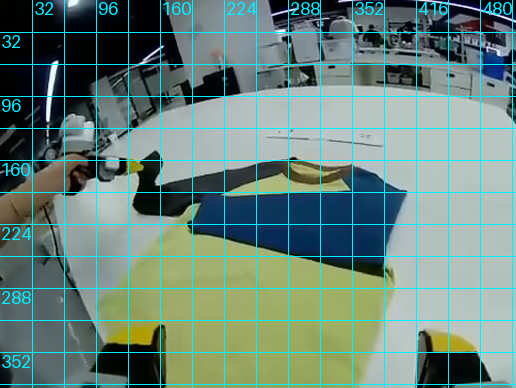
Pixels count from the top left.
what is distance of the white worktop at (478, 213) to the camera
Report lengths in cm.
~23.4 centimetres
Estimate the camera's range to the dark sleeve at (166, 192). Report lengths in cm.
~51.9 centimetres
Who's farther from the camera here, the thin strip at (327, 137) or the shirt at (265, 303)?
the thin strip
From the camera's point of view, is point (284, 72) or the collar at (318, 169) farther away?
point (284, 72)
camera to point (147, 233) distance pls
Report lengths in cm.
~42.0 centimetres
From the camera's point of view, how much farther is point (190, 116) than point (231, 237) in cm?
~89.2 centimetres
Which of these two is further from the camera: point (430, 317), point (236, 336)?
point (236, 336)
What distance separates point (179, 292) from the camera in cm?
~28.3 centimetres
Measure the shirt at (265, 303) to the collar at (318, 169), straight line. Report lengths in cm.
~26.8 centimetres
